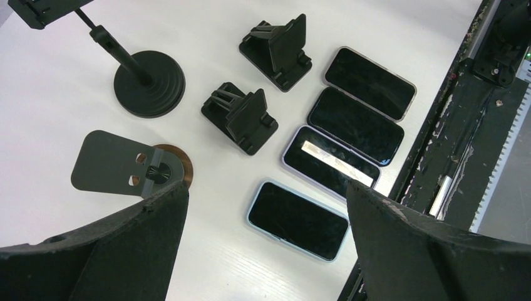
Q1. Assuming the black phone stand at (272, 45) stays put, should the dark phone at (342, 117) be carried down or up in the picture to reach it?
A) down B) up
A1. B

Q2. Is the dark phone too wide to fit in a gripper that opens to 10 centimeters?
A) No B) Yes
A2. A

